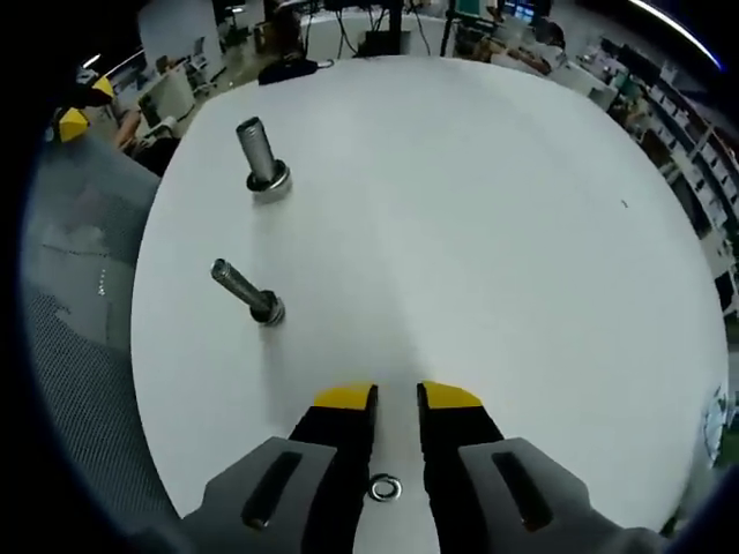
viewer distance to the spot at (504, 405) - 12cm
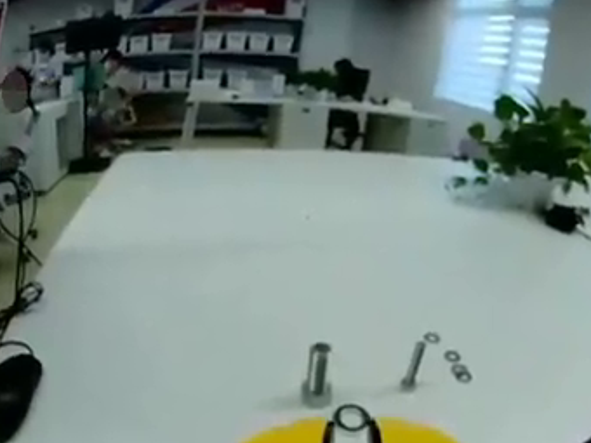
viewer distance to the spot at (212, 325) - 43cm
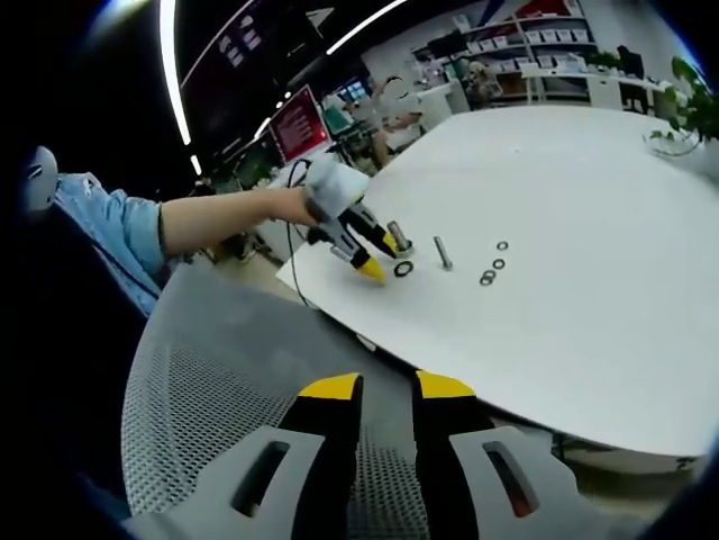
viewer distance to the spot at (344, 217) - 36cm
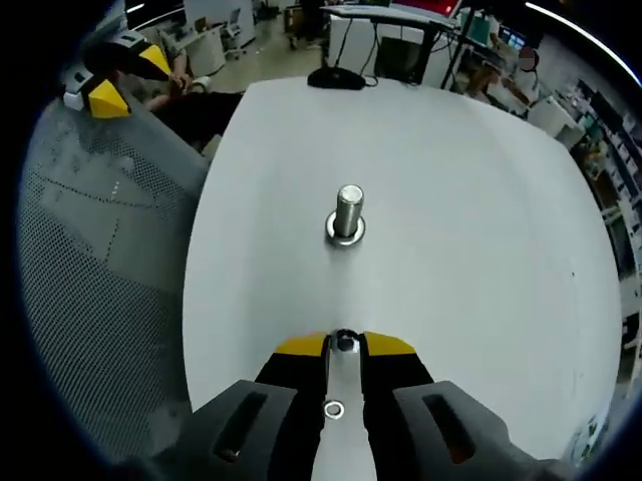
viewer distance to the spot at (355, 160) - 25cm
